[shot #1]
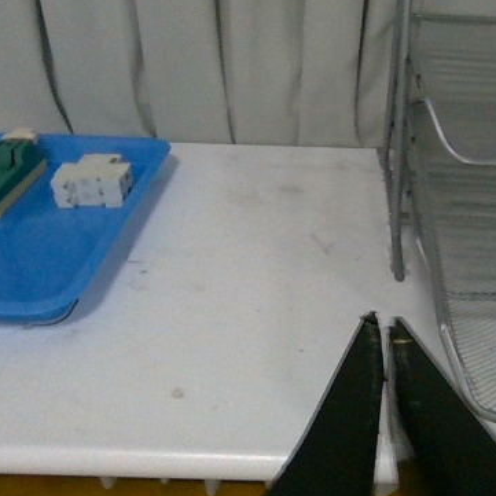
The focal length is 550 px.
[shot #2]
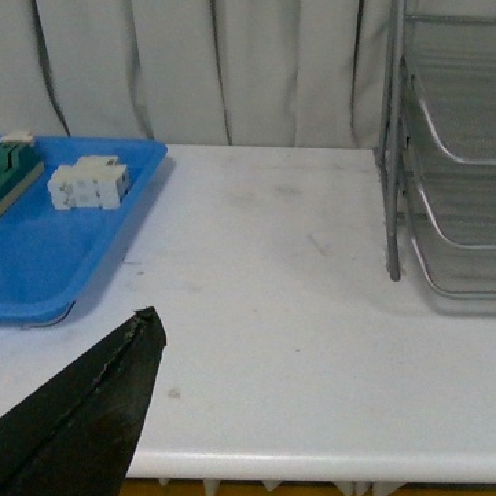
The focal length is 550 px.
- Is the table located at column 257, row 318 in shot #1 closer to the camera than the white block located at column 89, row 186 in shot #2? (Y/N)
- Y
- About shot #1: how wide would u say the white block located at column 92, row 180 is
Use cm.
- approximately 8.4 cm
